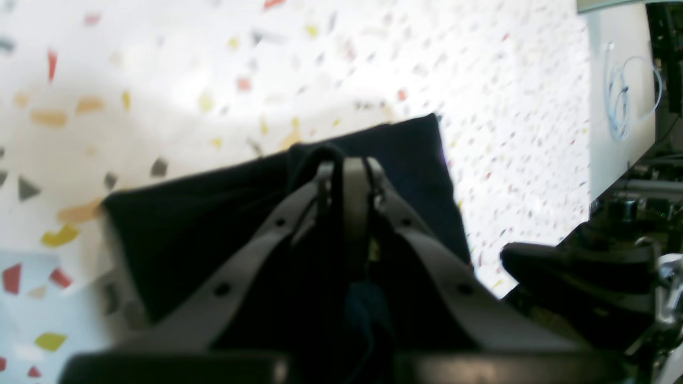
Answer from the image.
In the actual world, the point at (217, 135) is how far from the point at (42, 252)? Report lengths in centimeters. Tell me briefly.
Somewhere around 9.8 cm.
What's the z-distance of the point at (149, 69) from the camera? Report lengths in centimeters. Tell me briefly.
Its depth is about 15.2 cm.
distance camera the point at (97, 302)
Report lengths in centimeters. Tell me briefly.
The camera is 14.4 cm from the point at (97, 302).
Find the depth of the point at (90, 243). Report lengths in centimeters. Tell me briefly.
Maybe 14.1 cm.
Is the camera more than 30 cm away from the point at (567, 174)? Write 1 for yes and 0 for no.
1
Calculate the distance from the point at (90, 243) to the point at (97, 302). Report lengths in centimeters. Tell me briefly.
The distance is about 3.0 cm.
What depth does the camera see the point at (42, 252) at? Report lengths in centimeters. Tell me briefly.
I'd say 13.1 cm.
